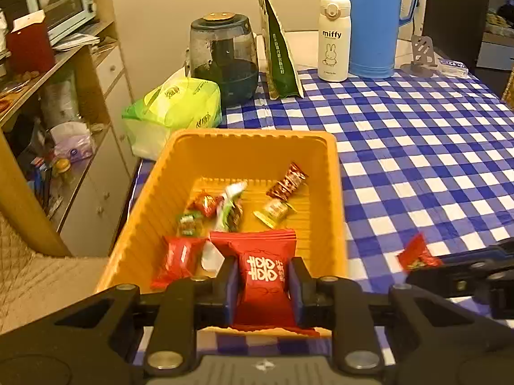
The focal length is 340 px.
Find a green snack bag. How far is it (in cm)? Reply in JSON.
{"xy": [183, 103], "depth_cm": 47.7}
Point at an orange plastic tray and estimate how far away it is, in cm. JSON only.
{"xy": [199, 160], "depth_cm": 44.9}
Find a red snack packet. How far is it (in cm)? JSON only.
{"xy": [416, 255], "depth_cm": 18.6}
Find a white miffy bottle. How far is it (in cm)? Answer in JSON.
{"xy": [334, 22], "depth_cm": 60.2}
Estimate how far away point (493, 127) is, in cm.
55.9
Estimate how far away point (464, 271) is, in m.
0.145
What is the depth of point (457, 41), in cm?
105.2
